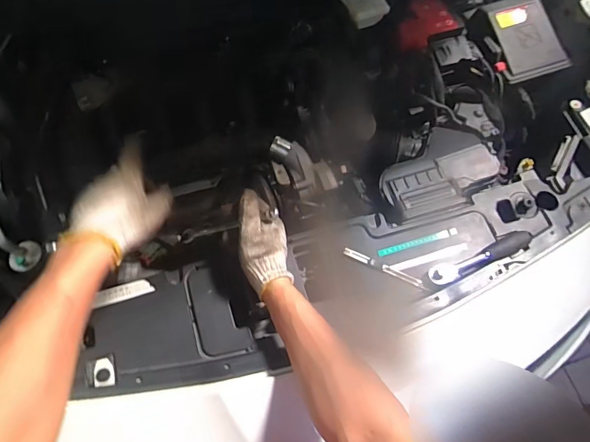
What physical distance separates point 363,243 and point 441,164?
219 mm

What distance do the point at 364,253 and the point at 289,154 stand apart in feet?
0.76

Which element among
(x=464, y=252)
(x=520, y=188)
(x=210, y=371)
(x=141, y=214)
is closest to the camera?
(x=141, y=214)

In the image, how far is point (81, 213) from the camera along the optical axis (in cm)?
47.3

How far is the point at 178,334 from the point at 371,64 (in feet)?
2.15

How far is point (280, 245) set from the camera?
59.6 cm

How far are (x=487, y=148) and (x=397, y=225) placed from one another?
240mm

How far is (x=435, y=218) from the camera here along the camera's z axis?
69.2cm

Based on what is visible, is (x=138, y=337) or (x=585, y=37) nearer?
(x=138, y=337)

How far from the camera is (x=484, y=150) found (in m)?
0.75

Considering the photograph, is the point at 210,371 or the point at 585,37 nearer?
the point at 210,371

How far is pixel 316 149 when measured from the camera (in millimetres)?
796

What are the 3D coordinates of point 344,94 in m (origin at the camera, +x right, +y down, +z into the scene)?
(0.096, -0.242, 0.789)

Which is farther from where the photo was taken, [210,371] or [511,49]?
[511,49]

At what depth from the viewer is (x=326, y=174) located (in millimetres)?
748

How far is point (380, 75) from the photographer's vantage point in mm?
873

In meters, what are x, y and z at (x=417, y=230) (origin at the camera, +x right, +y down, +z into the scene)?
(0.205, 0.015, 0.687)

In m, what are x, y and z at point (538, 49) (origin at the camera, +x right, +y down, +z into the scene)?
(0.481, -0.340, 0.809)

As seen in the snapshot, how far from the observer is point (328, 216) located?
75.0 cm

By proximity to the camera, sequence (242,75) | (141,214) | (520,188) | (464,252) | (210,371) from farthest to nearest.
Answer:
(242,75), (520,188), (464,252), (210,371), (141,214)

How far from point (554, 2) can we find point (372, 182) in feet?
1.75

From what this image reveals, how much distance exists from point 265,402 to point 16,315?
32.8 cm

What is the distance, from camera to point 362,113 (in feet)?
2.54
